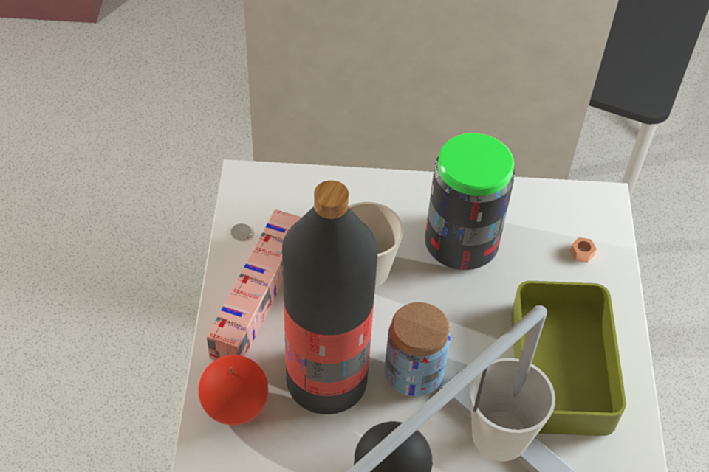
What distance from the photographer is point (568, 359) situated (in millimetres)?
1192

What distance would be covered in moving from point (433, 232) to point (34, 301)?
132.6 cm

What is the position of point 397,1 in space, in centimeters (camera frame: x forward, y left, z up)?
(154.0, -6.2, 33.4)

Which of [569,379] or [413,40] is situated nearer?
[569,379]

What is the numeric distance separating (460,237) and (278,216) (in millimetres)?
212

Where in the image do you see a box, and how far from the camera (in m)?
(252, 292), 1.185 m

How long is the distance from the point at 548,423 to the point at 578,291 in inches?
6.70

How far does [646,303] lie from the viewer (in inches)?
92.73

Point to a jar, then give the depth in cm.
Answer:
(416,349), 108.7 cm

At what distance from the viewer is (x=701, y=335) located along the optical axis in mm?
2308

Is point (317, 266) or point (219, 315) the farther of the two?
point (219, 315)

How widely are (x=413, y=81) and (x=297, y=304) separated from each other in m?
0.74

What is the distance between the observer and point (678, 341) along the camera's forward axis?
2.30 meters

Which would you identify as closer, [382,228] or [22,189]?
[382,228]

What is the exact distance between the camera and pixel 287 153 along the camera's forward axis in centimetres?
180.6

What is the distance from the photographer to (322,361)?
1.06m

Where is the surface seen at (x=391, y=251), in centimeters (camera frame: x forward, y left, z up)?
(118.8, -4.1, -1.7)

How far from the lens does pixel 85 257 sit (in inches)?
93.85

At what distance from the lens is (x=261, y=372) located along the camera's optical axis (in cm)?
111.3
